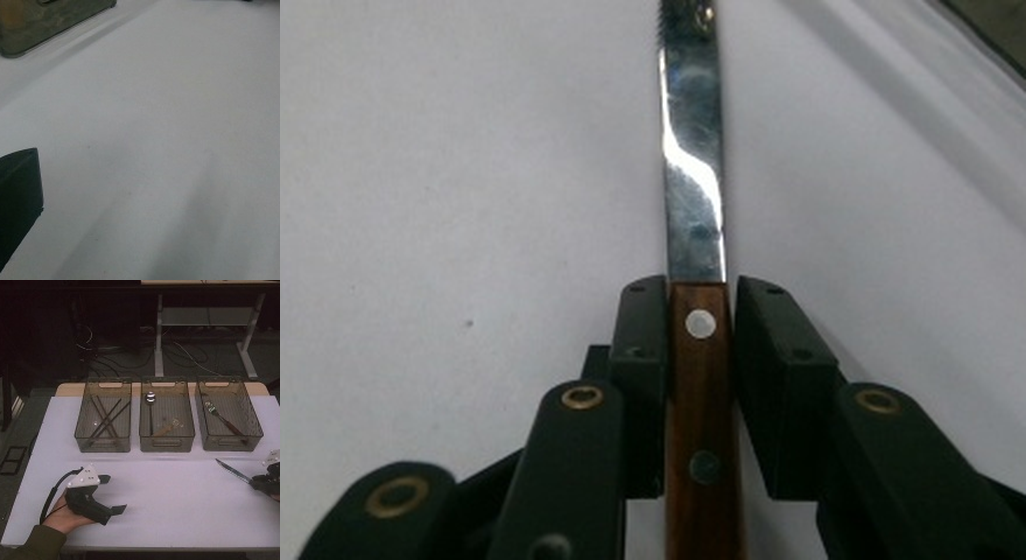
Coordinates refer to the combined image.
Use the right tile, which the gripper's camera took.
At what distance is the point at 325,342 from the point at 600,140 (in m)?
0.077

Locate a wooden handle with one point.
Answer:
[698,385]

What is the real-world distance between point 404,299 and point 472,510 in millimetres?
66

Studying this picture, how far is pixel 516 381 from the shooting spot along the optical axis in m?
0.108

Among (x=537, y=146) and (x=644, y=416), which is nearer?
(x=644, y=416)

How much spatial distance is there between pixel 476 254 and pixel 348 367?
36 millimetres

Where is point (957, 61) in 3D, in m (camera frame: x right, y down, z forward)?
(0.076, -0.054, 0.126)

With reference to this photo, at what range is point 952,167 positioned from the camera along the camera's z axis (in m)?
0.120

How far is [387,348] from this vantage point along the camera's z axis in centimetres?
11.0

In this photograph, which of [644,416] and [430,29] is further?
[430,29]

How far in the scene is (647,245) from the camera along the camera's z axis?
114 millimetres

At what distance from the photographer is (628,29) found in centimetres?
12.9

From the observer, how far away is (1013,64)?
4.93 inches

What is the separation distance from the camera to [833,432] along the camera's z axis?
6.8cm

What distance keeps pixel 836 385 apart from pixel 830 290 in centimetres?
4.5

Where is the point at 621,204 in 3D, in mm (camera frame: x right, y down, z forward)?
(-7, -18, 118)

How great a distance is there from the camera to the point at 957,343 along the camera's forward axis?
0.360 ft
